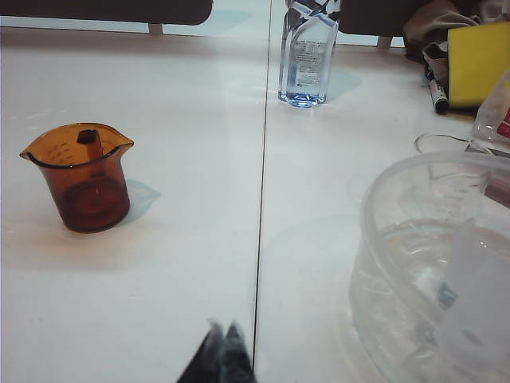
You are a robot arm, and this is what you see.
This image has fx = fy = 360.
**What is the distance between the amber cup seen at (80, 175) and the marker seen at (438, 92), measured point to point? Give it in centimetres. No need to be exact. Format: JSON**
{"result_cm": 41}

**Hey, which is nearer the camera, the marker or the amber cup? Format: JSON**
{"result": "amber cup"}

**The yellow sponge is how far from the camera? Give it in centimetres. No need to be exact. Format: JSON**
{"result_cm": 42}

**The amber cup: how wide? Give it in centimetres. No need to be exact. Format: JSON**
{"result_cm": 6}

